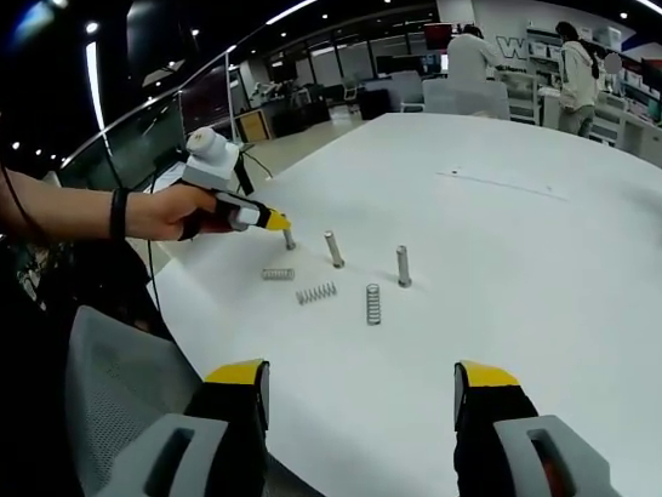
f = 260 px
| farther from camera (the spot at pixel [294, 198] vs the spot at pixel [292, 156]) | The spot at pixel [292, 156] |
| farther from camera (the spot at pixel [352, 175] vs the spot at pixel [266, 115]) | The spot at pixel [266, 115] |
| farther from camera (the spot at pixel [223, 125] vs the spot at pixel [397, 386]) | The spot at pixel [223, 125] |
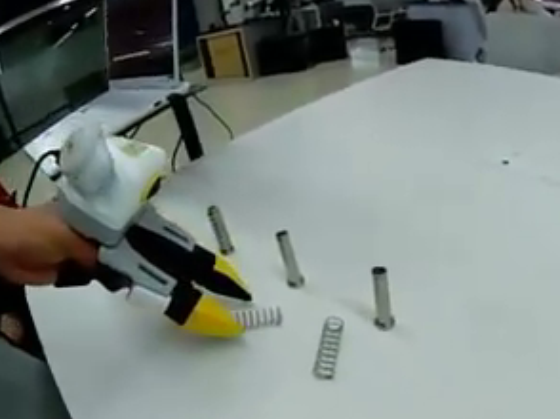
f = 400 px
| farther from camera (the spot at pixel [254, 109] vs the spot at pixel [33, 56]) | The spot at pixel [33, 56] |
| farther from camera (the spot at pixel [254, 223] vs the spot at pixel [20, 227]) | The spot at pixel [254, 223] |
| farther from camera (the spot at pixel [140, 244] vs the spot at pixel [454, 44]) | The spot at pixel [454, 44] |
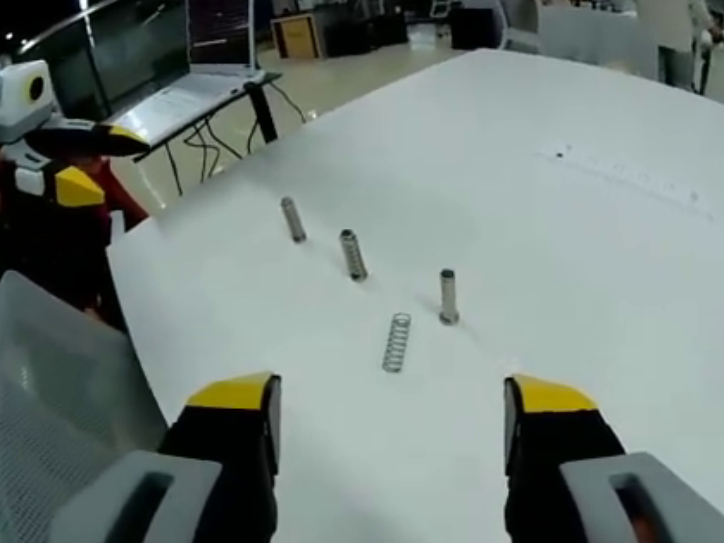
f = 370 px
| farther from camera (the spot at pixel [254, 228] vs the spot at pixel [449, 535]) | The spot at pixel [254, 228] |
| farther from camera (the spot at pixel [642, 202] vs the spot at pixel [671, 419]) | The spot at pixel [642, 202] |
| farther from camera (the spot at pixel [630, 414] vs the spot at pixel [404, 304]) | The spot at pixel [404, 304] |
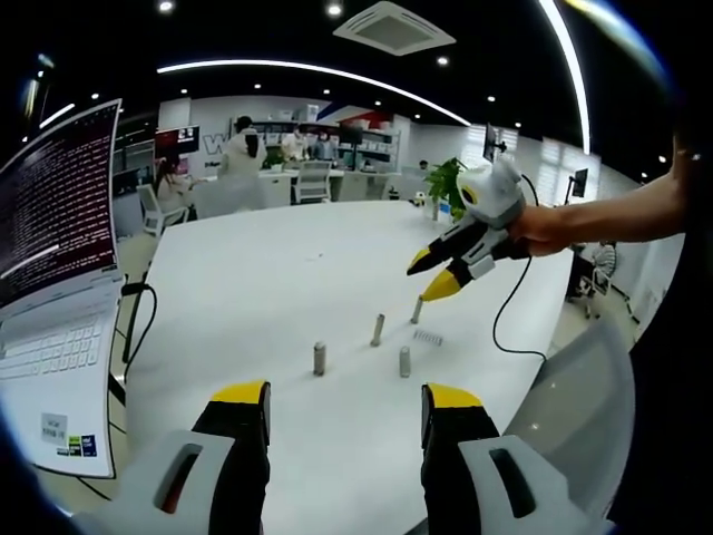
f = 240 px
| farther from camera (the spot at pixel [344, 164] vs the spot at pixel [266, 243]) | The spot at pixel [344, 164] |
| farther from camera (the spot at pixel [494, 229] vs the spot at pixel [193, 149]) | The spot at pixel [193, 149] |
